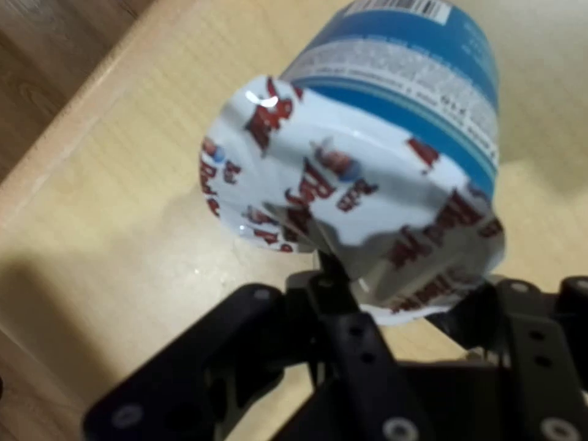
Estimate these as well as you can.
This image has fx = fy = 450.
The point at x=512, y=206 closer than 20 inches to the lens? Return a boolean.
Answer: true
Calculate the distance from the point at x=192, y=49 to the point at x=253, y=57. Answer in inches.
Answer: 1.2 inches
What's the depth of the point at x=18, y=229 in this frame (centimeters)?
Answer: 26.6 centimeters
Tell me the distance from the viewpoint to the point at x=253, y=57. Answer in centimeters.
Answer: 22.3 centimeters
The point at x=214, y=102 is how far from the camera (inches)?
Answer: 9.1 inches
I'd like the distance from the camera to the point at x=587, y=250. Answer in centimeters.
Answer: 22.6 centimeters
